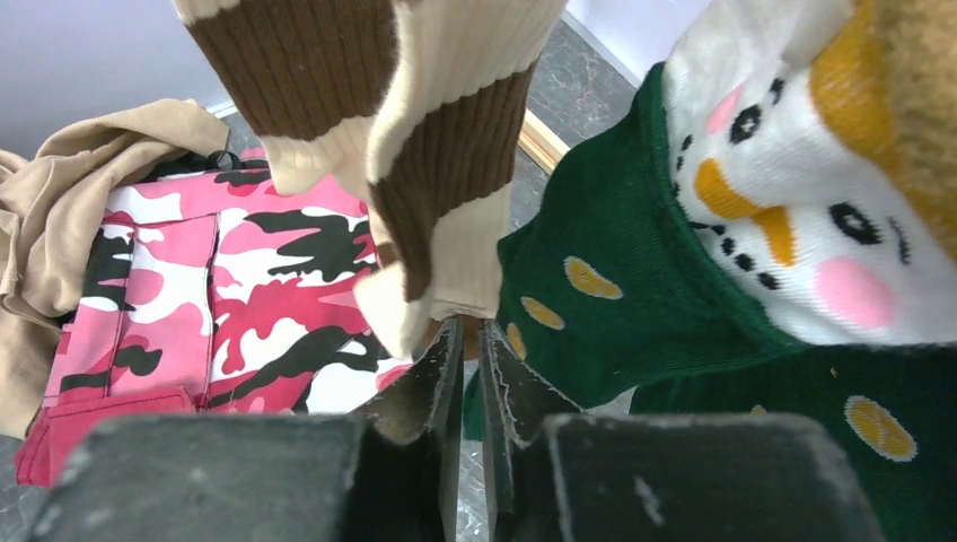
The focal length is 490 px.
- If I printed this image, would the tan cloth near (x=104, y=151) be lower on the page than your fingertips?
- No.
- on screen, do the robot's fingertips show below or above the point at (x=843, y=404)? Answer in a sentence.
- The robot's fingertips appear above the point at (x=843, y=404) in the image.
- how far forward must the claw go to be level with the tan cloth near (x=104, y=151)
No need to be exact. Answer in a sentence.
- Measured along the approach axis, the fingertips are short of the tan cloth near (x=104, y=151) by 27 centimetres.
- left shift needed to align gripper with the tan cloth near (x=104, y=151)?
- yes
